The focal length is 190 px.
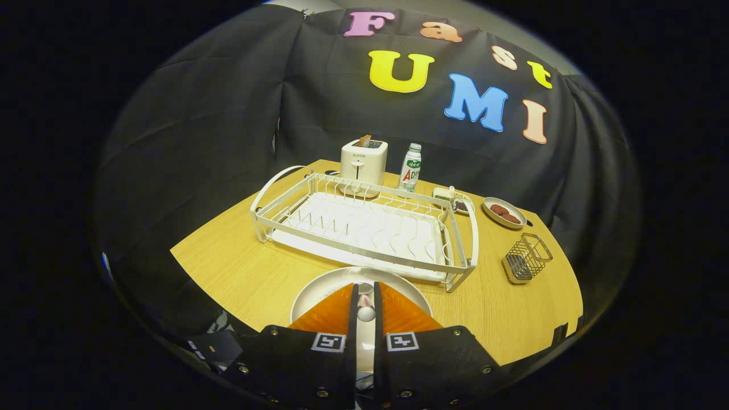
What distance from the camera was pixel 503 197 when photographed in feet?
2.696

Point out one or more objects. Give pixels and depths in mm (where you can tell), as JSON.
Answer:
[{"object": "small bottle", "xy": [410, 167], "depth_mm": 521}, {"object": "wire basket", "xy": [527, 259]}, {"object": "wooden table", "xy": [239, 267], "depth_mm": 276}, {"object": "small pale spoon", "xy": [365, 312], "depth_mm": 103}, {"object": "white dish rack", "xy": [364, 228], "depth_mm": 424}, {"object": "white plate", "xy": [320, 286], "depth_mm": 246}]

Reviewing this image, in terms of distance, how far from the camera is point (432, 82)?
25.19 inches

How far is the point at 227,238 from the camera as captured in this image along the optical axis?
0.340 metres

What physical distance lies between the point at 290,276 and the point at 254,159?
2.565ft

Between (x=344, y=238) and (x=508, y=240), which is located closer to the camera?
(x=344, y=238)

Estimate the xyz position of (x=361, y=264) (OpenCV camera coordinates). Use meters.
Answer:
(-0.014, 0.106, 0.320)

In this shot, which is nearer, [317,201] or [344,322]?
[344,322]

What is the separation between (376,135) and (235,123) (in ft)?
2.218

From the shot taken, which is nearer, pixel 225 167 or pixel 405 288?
pixel 405 288

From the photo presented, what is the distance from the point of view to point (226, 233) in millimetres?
353

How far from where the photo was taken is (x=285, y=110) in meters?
0.783

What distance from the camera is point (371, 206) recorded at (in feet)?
1.632

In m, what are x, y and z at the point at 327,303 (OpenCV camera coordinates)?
(-0.027, 0.068, 0.107)

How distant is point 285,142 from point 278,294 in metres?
0.923

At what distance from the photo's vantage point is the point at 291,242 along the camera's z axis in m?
0.347

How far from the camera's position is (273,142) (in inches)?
33.30

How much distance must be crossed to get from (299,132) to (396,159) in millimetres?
531
